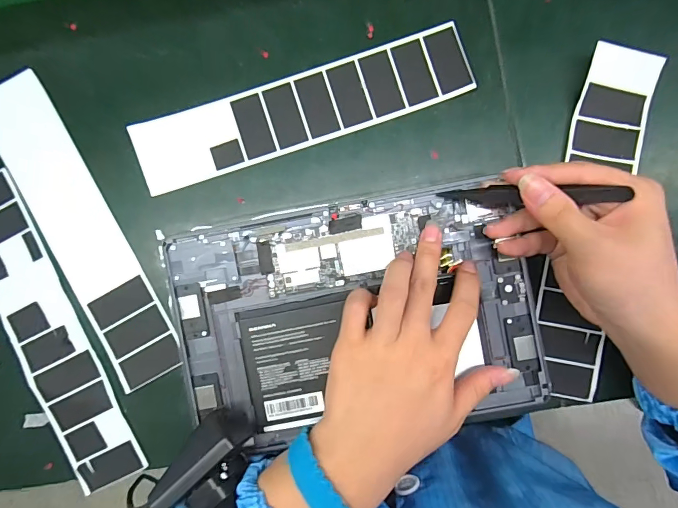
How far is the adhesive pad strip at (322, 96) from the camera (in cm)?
31.6
